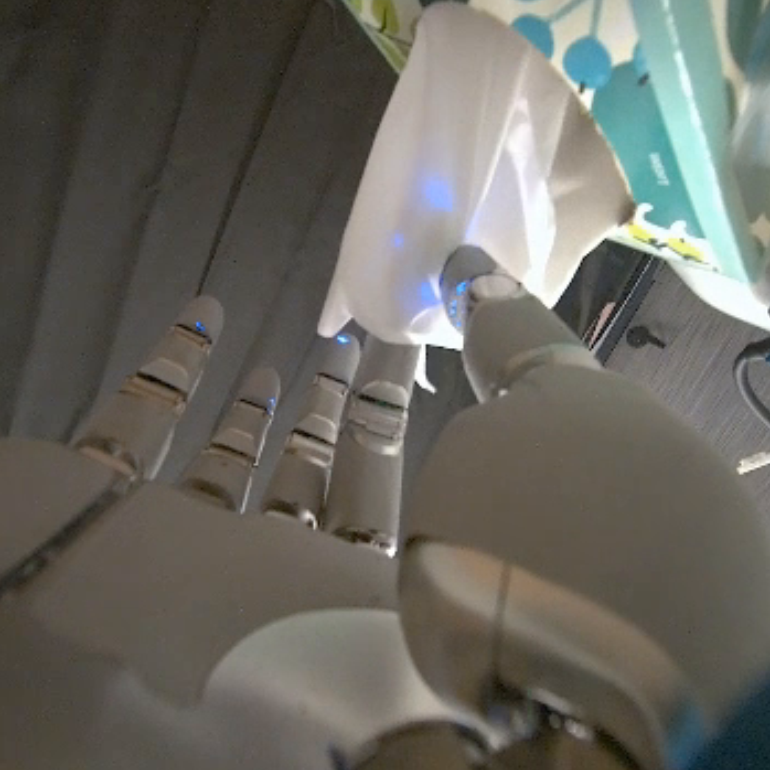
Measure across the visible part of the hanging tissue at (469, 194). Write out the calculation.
Real size ~ 6.5 cm
Edge pixels: (369, 161), (602, 238)
Apparent size = sqrt((602 - 369)**2 + (238 - 161)**2) = 245 px
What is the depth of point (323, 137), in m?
0.645
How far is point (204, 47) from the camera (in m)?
0.548
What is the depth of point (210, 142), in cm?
59.0
